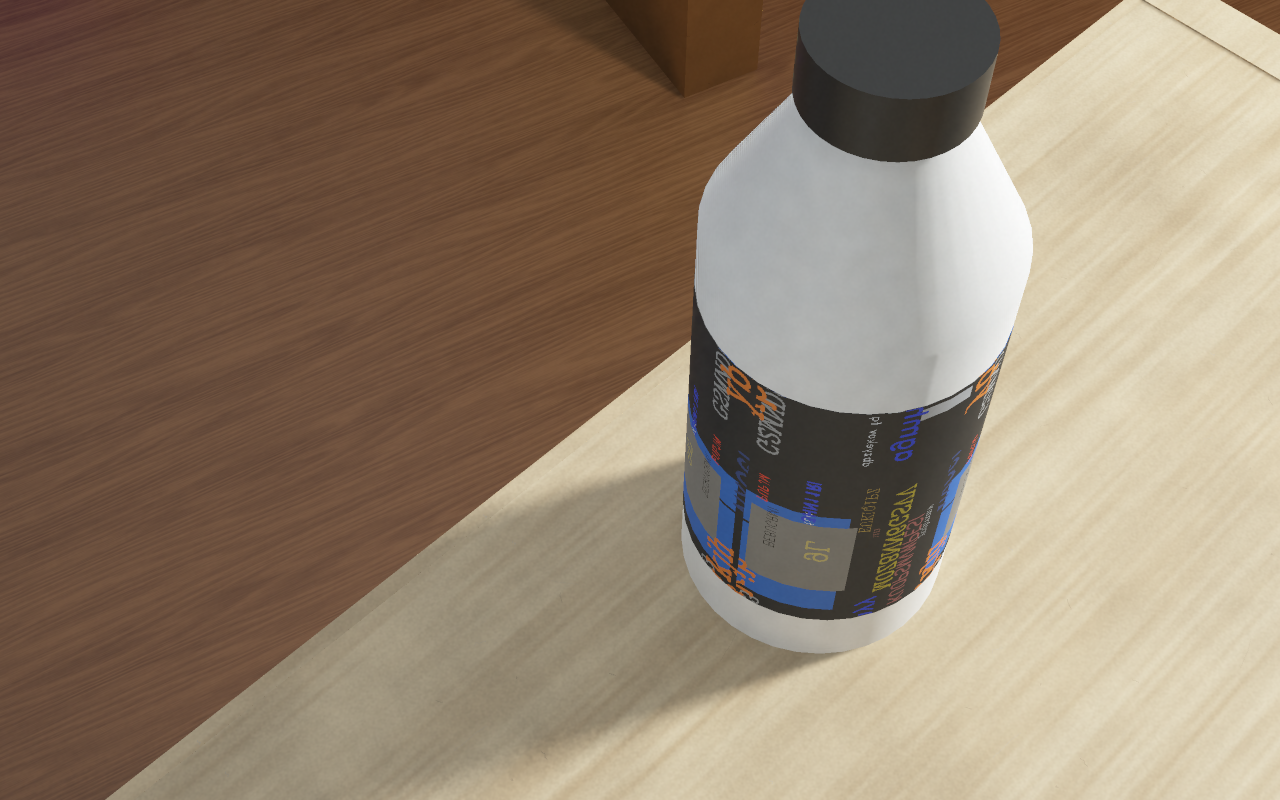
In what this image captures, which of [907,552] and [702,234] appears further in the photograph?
[907,552]

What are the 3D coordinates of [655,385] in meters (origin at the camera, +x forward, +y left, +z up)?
(0.393, -0.004, 0.003)

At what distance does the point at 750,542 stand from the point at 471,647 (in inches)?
2.67

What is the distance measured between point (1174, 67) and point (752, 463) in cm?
22.3

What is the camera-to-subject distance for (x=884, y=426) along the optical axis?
0.932 ft

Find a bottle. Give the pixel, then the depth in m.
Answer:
(849,326), 0.267 m

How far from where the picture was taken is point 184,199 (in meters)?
2.09

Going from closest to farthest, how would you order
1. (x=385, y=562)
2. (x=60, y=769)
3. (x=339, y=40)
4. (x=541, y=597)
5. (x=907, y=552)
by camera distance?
(x=907, y=552), (x=541, y=597), (x=60, y=769), (x=385, y=562), (x=339, y=40)

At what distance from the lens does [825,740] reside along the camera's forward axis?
1.118 feet

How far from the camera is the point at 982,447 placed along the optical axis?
383 millimetres

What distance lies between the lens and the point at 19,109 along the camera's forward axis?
2.18 meters

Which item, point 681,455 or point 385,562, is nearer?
point 681,455

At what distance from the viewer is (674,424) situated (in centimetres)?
38.6

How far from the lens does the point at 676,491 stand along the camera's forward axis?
0.38 m

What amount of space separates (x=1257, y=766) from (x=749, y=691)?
0.10 m

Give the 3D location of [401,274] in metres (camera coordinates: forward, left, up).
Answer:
(2.020, 0.289, 0.152)

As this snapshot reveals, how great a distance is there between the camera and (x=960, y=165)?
259 mm

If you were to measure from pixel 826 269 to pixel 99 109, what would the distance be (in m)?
2.08
